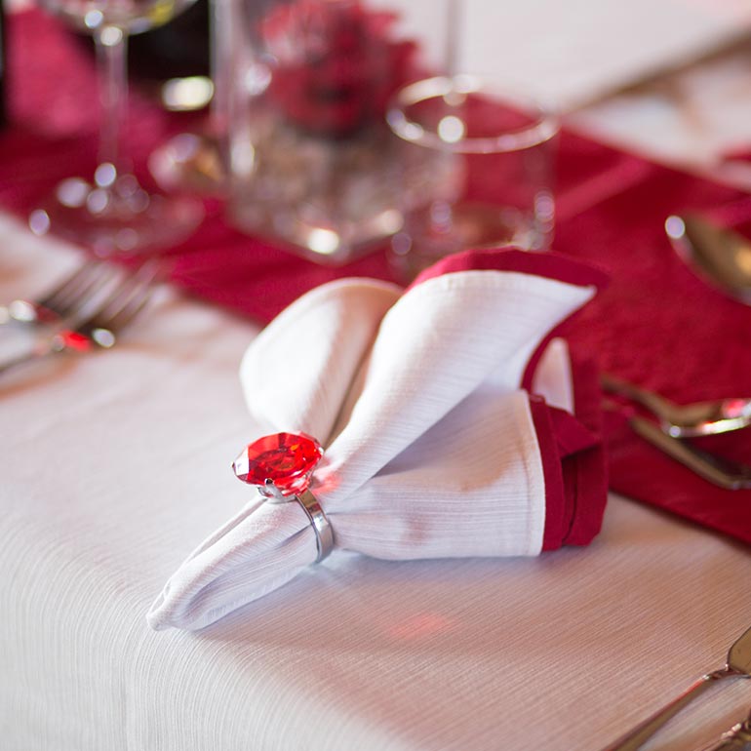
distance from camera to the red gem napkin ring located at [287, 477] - 60 centimeters
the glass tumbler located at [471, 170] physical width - 7 centimeters
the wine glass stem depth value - 88 centimeters
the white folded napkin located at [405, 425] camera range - 62 centimeters
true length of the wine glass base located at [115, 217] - 8 centimeters
